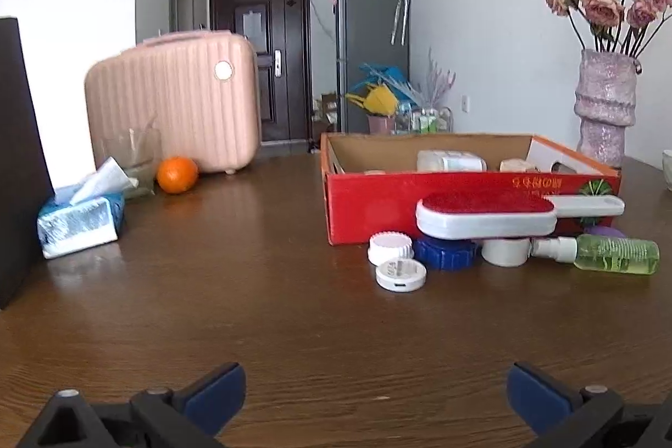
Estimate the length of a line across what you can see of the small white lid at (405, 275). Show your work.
Actual span ≈ 4.0 cm
Edges: (376, 275), (426, 275)
Span in the image = 426 - 376 = 50 px
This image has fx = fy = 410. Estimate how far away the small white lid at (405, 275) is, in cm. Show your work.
Depth = focal length · actual span / span in the image = 410 · 4.0 / 50 = 32.8 cm
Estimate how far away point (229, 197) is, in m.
0.54
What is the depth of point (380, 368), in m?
0.24
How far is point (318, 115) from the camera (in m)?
4.35
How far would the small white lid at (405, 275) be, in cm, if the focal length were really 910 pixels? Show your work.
Depth = focal length · actual span / span in the image = 910 · 4.0 / 50 = 72.8 cm
